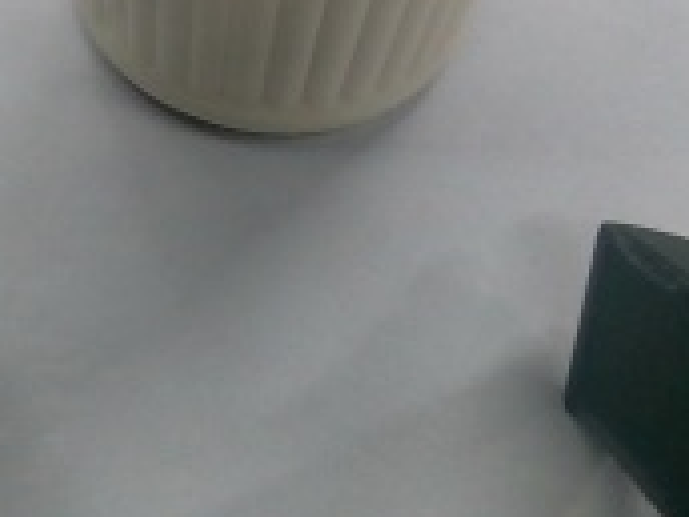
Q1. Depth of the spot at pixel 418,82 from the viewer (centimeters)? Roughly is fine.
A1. 12 centimeters

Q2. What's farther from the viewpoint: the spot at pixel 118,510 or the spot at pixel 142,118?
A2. The spot at pixel 142,118

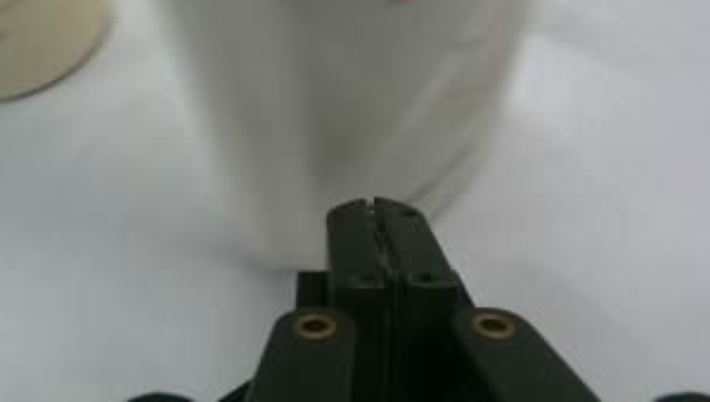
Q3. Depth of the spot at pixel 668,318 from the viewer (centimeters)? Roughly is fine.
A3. 14 centimeters

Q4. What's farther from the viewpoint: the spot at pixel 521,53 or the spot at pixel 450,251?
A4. The spot at pixel 521,53

